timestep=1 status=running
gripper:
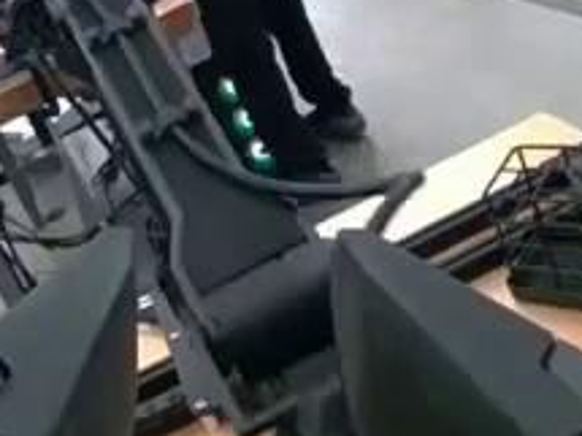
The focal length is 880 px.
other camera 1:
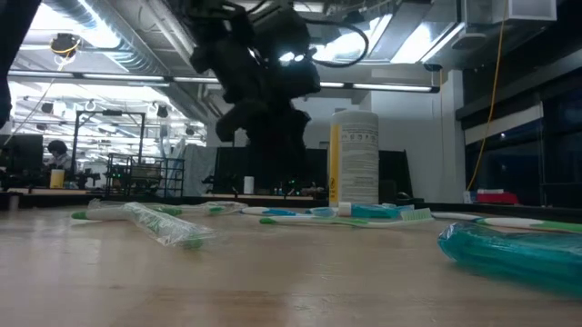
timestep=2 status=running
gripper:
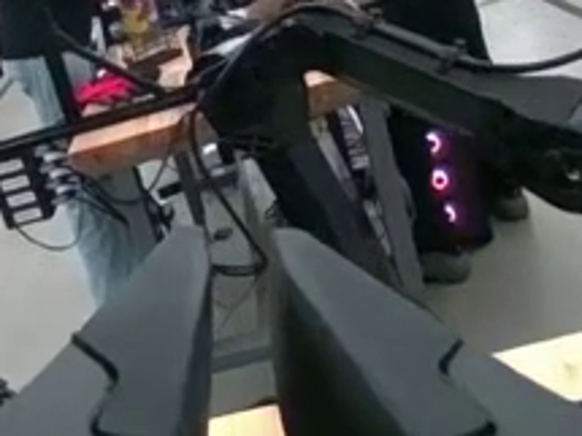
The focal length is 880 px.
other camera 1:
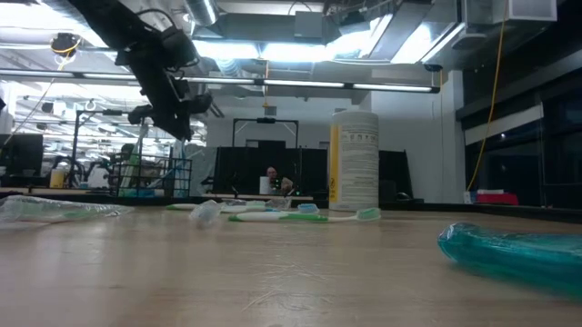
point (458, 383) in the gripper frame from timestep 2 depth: 0.07 m
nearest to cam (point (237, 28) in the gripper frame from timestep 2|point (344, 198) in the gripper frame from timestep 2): point (344, 198) in the gripper frame from timestep 2
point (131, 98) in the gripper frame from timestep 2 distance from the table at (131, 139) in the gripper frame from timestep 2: 0.22 m
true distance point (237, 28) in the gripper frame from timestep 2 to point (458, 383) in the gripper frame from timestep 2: 2.02 m
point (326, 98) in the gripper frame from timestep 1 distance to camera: 2.75 m
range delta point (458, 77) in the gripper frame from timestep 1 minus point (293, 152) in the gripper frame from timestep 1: 0.45 m
